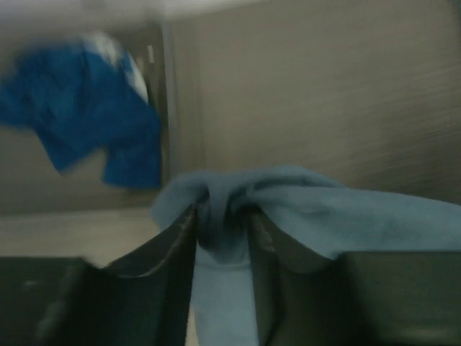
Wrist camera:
Prompt: With respect to the gripper, is the cloth at (77, 91) located on the left or on the right?
Response: In the photo, the cloth at (77, 91) is found to the left of the gripper.

Prompt: How far must the end effector move forward until its tips are level with the cloth at (77, 91) in cm?
Response: The remaining forward travel before the fingers are even with the cloth at (77, 91) is 32 cm.

